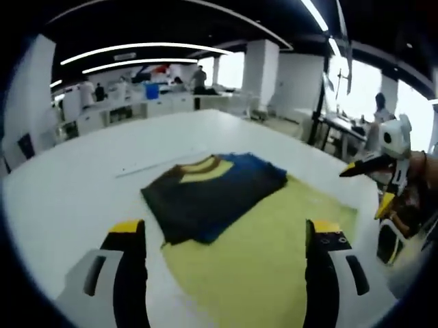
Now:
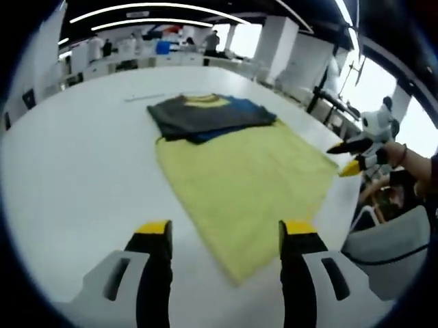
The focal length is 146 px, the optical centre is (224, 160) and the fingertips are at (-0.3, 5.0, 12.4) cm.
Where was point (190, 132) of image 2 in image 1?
[195, 230]
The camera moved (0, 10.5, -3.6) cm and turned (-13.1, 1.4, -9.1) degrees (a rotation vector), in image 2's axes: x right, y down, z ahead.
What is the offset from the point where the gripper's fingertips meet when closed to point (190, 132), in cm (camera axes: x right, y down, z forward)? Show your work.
Same point in image 1: (195, 230)
Lens distortion: too large to triangulate
Estimated depth ≈ 26.2 cm
Right of the camera ≈ -6.3 cm
Down from the camera ≈ -5.2 cm
Offset = (right, down, depth) - fingertips = (-6.3, -5.2, 26.2) - (-0.3, 5.0, 12.4) = (-6.0, -10.2, 13.8) cm
Would closing now pinch that exact spot? no
